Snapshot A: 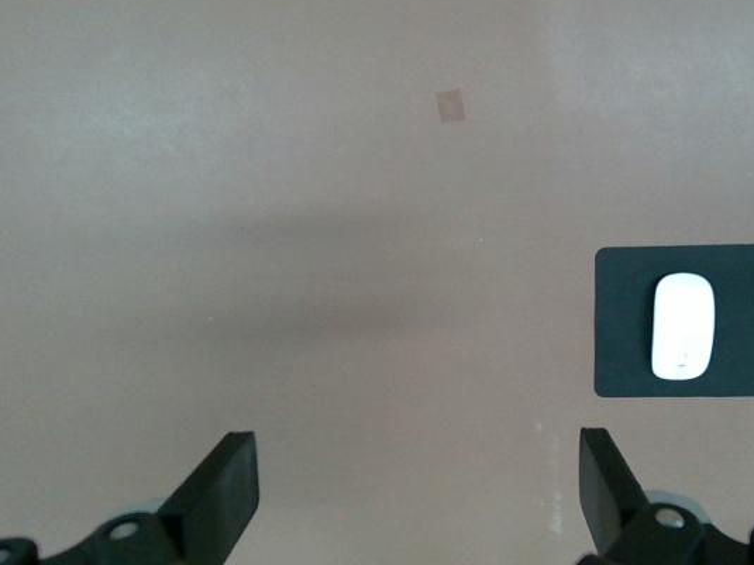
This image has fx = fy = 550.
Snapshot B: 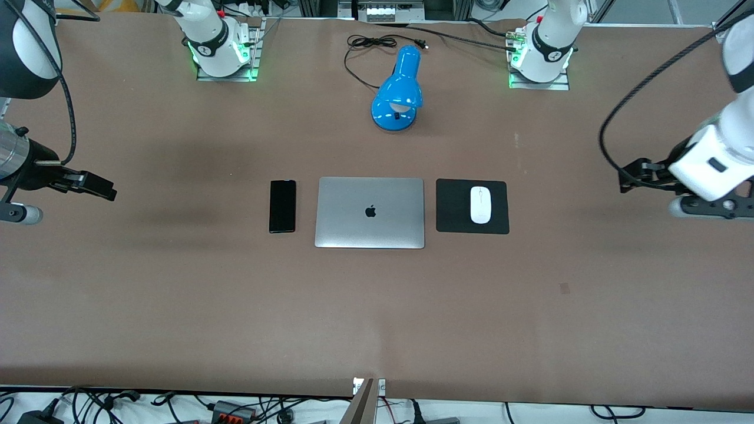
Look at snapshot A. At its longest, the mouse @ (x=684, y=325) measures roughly 11.2 cm.
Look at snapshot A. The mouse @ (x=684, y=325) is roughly 6.0 cm across.
